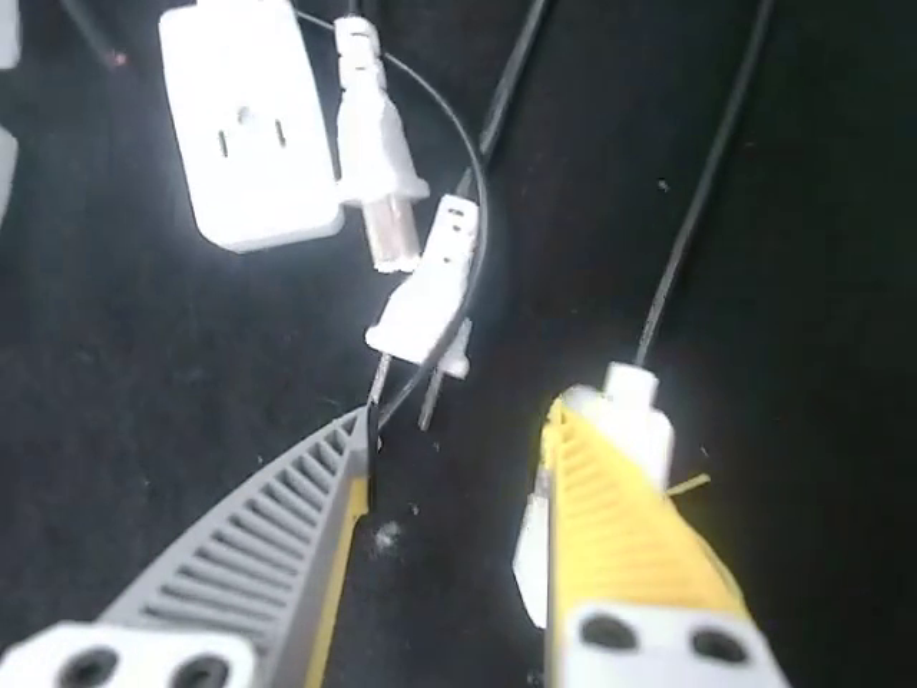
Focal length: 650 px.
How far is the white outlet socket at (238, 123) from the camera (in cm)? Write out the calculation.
Real size ~ 3.0 cm
Endpoints: (176, 137), (319, 107)
Apparent size = sqrt((319 - 176)**2 + (137 - 107)**2) = 146 px
Depth = focal length * real size / apparent size = 650 * 3.0 / 146 = 13.4 cm
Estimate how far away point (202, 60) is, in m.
0.14
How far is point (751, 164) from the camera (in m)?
0.15
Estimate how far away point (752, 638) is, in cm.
7.3
